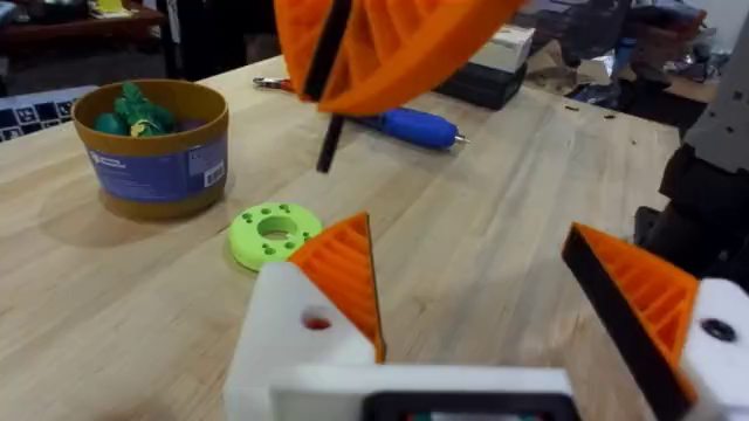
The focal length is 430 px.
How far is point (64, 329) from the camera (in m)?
0.318
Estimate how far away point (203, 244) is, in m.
0.407
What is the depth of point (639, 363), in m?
0.149
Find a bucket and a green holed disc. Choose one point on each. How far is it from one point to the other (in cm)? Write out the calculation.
Bucket: at (159, 171), depth ≈ 38.4 cm
Green holed disc: at (272, 228), depth ≈ 42.5 cm
Difference across the image ≈ 10.6 cm
Depth difference = 42.5 - 38.4 = 4.1 cm
Distance = sqrt(difference across the image^2 + depth difference^2) = sqrt(10.6^2 + 4.1^2) = 11.4 cm
